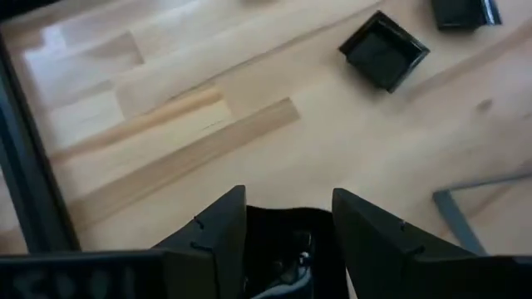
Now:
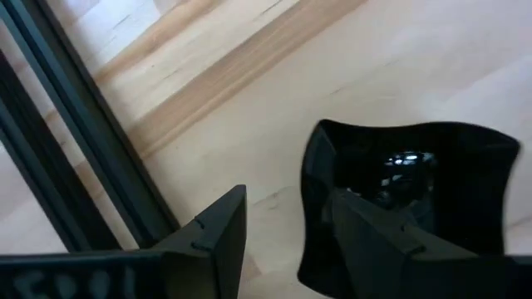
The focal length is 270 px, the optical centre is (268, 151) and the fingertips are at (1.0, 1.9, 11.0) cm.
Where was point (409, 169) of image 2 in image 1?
[297, 243]
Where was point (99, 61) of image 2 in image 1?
[59, 145]
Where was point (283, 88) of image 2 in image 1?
[210, 181]
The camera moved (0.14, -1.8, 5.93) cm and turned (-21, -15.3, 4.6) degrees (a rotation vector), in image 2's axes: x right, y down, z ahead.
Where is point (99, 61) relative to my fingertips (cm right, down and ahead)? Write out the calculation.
Same point in image 1: (59, 145)
Lens distortion: small
Corrected for the turn = (59, 145) rotated by (21, 15.3, -4.6) degrees = (145, 62)
Parallax in x = 145 - 99 = 46 px
Pixels from centre = 145 - 268 = -123 px
Depth = (focal length * move right - pixels from centre * move ahead) / parallax = (270 * 0.14 - (-123) * 5.93) / 46 = (37.8 - (-729.39)) / 46 = 767.19 / 46 = 16.7 cm
Right of the camera ≈ -10.6 cm
Down from the camera ≈ -5.7 cm
From the fingertips = (right, down, depth) - fingertips = (-10.6, -5.7, 16.7) - (1.0, 1.9, 11.0) = (-11.6, -7.6, 5.7) cm
Between the fingers? no
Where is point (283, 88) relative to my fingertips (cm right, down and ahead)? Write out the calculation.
Same point in image 1: (210, 181)
Lens distortion: small
Corrected for the turn = (210, 181) rotated by (21, 15.3, -4.6) degrees = (282, 82)
Parallax in y = 82 - 88 = -6 px, too small to triangulate
Estimated depth ≈ 15.4 cm
Right of the camera = (x - centre x) * depth / focal length = (283 - 268) * 15.4 / 270 = 0.9 cm
Down from the camera = (y - centre y) * depth / focal length = (88 - 151) * 15.4 / 270 = -3.6 cm
From the fingertips = (right, down, depth) - fingertips = (0.9, -3.6, 15.4) - (1.0, 1.9, 11.0) = (-0.1, -5.5, 4.4) cm
Between the fingers? no
